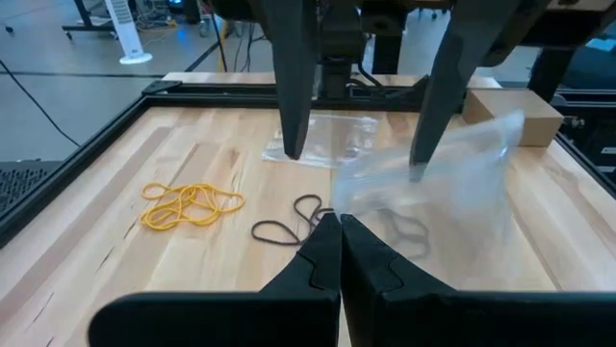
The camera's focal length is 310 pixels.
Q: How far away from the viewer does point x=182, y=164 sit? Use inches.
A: roughly 18.2 inches
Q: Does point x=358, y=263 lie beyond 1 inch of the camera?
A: yep
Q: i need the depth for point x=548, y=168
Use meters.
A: roughly 0.441 meters
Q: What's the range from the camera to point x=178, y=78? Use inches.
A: roughly 27.3 inches
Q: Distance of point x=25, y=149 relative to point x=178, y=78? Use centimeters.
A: roughly 181.4 centimeters
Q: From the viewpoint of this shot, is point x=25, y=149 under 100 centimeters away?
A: nope
